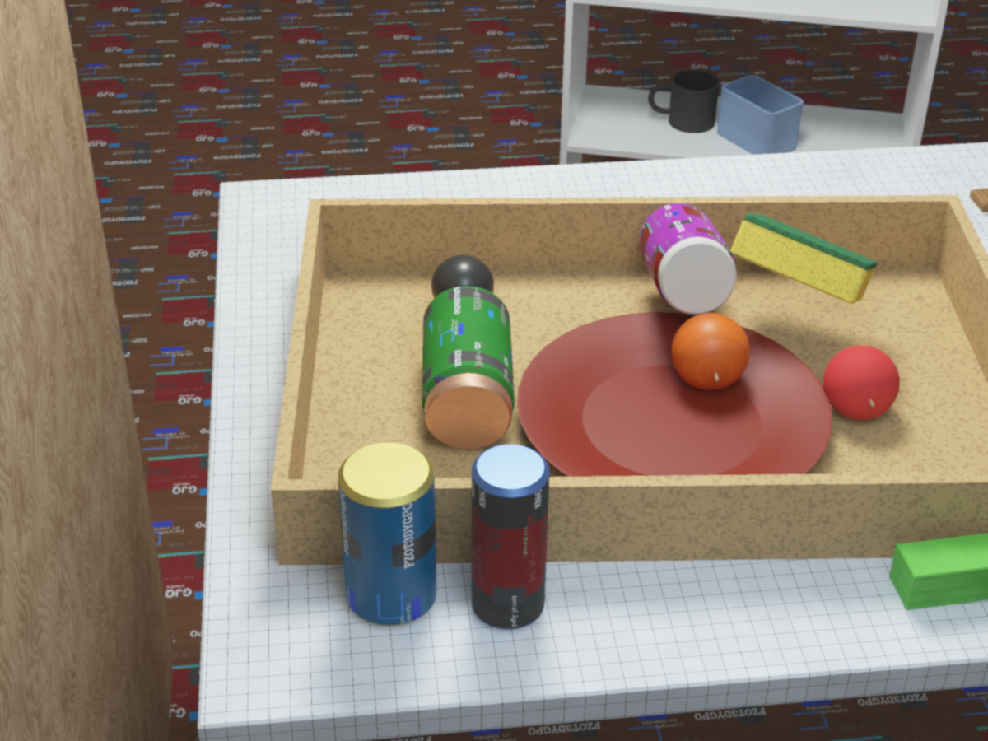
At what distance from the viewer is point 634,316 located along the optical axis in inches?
54.31

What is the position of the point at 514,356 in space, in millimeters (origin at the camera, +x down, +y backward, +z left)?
(-13, -1368, -18)

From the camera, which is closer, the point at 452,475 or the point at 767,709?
the point at 452,475

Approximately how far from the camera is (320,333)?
1.393 meters

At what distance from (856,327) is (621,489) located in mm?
385

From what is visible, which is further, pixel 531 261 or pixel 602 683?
pixel 531 261

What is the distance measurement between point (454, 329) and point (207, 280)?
149.6 cm

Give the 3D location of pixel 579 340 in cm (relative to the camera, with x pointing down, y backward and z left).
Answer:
(-2.6, -135.6, -7.4)

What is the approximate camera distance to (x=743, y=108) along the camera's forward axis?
8.173 ft

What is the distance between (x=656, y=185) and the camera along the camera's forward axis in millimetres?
1607

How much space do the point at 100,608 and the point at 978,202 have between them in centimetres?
94.6

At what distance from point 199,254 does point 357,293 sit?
54.19 inches

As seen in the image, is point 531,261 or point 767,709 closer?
point 531,261

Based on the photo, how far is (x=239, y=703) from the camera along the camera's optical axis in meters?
1.060

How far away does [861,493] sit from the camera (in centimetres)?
113.6

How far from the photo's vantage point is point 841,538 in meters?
1.163

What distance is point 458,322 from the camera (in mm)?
1280
